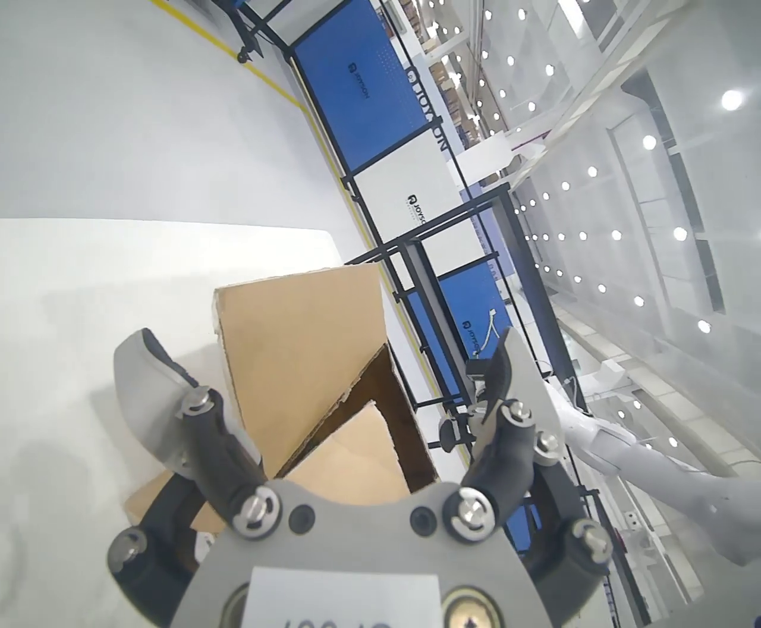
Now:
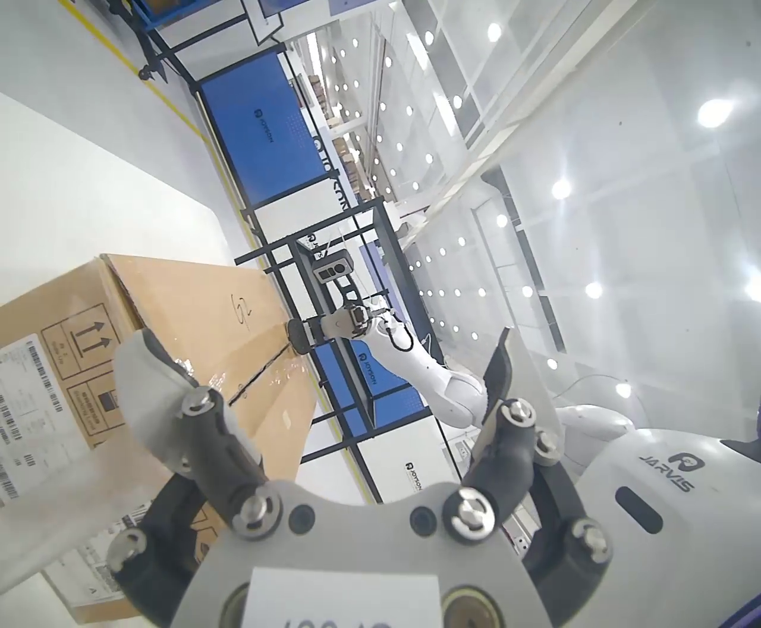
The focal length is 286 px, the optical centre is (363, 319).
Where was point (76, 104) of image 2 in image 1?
[189, 111]
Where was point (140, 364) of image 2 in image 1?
on the gripper
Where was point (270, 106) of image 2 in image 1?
[360, 52]
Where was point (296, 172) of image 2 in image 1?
[392, 124]
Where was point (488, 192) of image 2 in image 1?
[630, 106]
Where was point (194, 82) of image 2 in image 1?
[287, 47]
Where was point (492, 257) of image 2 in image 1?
[635, 191]
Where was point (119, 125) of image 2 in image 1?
[228, 121]
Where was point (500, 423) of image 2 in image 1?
on the gripper
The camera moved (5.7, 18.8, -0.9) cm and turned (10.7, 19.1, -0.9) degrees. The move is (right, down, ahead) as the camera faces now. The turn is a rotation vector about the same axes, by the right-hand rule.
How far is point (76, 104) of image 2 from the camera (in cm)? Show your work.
In image 1: (189, 111)
Lens distortion: too large to triangulate
Estimated depth ≈ 120.3 cm
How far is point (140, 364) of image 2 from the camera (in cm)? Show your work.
In image 1: it moves with the camera, so can't triangulate
Estimated depth ≈ 7.8 cm
